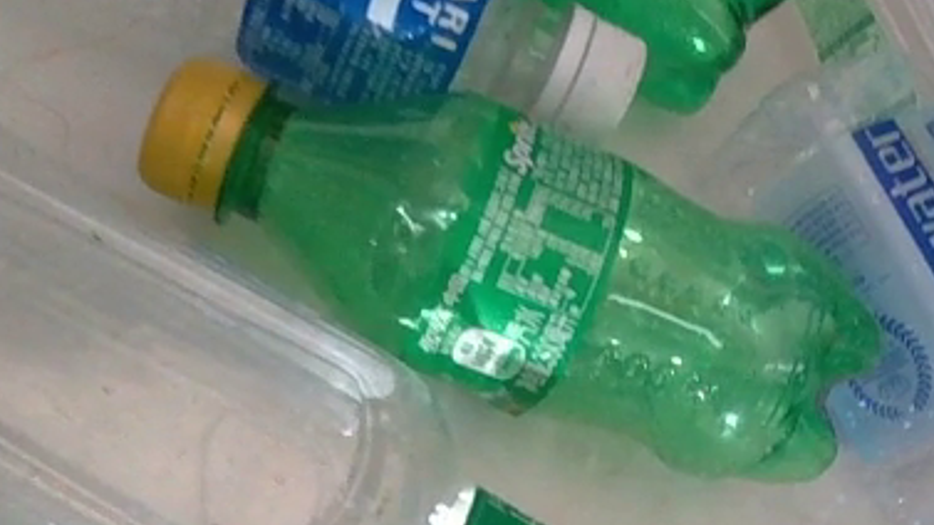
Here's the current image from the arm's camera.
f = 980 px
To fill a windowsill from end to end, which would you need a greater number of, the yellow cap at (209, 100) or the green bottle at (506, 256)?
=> the yellow cap
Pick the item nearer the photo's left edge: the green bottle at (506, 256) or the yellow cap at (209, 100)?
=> the yellow cap
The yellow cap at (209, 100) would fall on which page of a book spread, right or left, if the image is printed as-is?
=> left
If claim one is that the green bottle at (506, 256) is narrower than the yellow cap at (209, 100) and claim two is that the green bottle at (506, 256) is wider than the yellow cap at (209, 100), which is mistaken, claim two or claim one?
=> claim one
